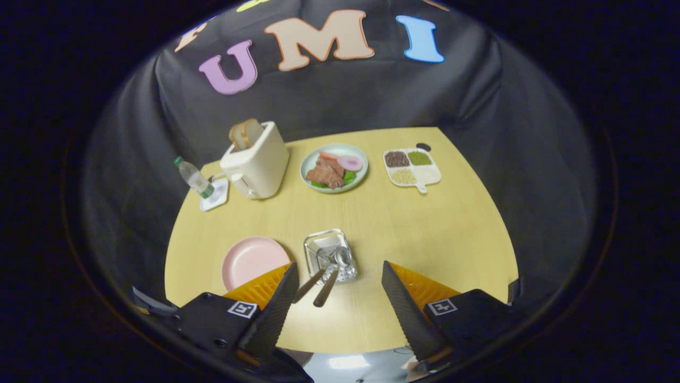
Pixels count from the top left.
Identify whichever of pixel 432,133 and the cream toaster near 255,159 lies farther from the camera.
pixel 432,133
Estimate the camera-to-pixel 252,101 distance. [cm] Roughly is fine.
55 centimetres
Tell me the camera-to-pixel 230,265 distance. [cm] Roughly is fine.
35 centimetres
